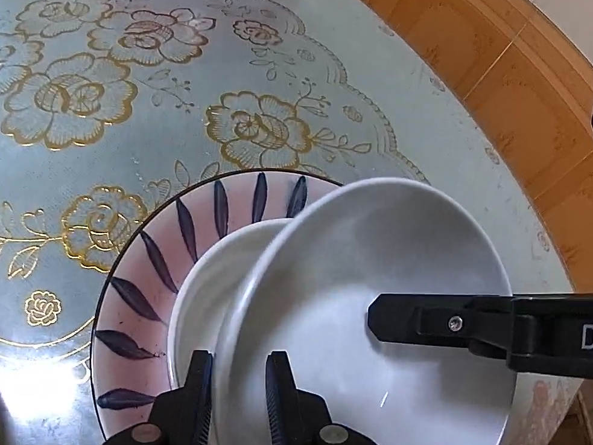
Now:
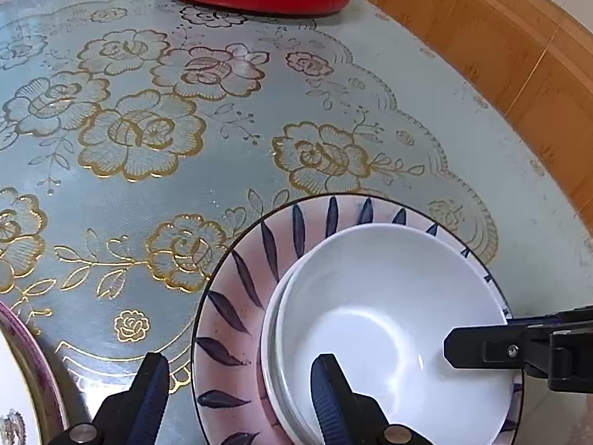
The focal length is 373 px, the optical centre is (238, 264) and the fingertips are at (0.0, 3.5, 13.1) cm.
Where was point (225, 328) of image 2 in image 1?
[132, 317]
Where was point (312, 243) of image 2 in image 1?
[237, 222]
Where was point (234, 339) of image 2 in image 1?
[145, 329]
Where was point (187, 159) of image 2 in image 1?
[113, 127]
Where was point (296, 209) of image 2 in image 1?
[218, 185]
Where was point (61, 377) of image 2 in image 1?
out of view
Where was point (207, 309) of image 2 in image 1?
[109, 298]
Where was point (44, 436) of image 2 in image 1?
out of view
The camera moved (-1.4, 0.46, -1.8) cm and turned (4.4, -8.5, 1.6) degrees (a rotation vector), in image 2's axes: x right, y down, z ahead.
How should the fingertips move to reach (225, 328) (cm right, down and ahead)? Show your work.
In image 1: (132, 317)
Lens distortion: too large to triangulate
Depth by eye ≈ 16.1 cm
Right of the camera = (x - centre x) · depth / focal length = (225 - 238) · 16.1 / 373 = -0.6 cm
Down from the camera = (y - centre y) · depth / focal length = (328 - 264) · 16.1 / 373 = 2.8 cm
Offset = (right, down, depth) - fingertips = (-0.6, 2.8, 16.1) - (0.0, 3.5, 13.1) = (-0.6, -0.7, 3.0) cm
Would closing now pinch that exact spot? no
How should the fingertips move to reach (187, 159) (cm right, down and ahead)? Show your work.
In image 1: (113, 127)
Lens distortion: too large to triangulate
Depth by eye ≈ 26.9 cm
Right of the camera ≈ -3.8 cm
Down from the camera ≈ -7.9 cm
Offset = (right, down, depth) - fingertips = (-3.8, -7.9, 26.9) - (0.0, 3.5, 13.1) = (-3.8, -11.4, 13.8) cm
Would closing now pinch that exact spot? no
